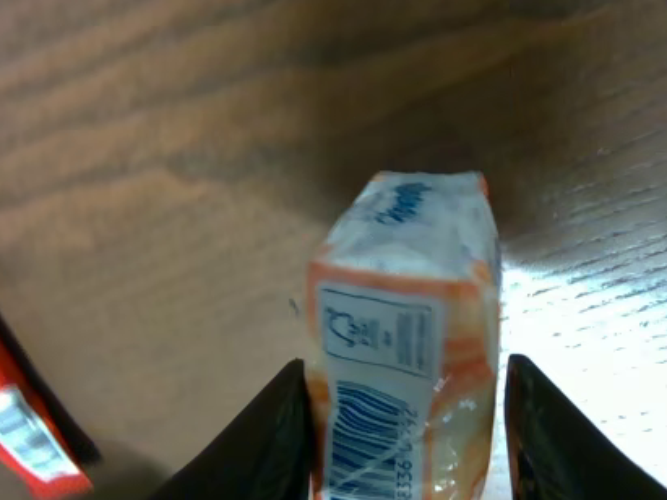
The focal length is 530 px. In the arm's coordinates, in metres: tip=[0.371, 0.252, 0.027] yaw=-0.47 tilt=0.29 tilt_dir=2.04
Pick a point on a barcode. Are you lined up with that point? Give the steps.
Barcode: pixel (18, 427)
Spot straight below the gripper: (400, 405)
Error right in the picture ≈ -0.126 m
Error up in the picture ≈ -0.047 m
Picture right, in the arm's axes = (cos(yaw), sin(yaw)) = (cos(-0.47), sin(-0.47)) = (0.892, -0.453)
Picture up, in the arm's axes = (-sin(yaw), cos(yaw)) = (0.453, 0.892)
Move = error right * picture right + error up * picture up = -0.126 * (0.892, -0.453) + (-0.047) * (0.453, 0.892) = (-0.134, 0.015) m
New position = tip + move = (0.371, 0.252) + (-0.134, 0.015) = (0.237, 0.267) m
Length of the move = sqrt((-0.134)^2 + 0.015^2) = 0.135 m
Lined up (within 0.02 m)? 0.135 >= 0.02, so no
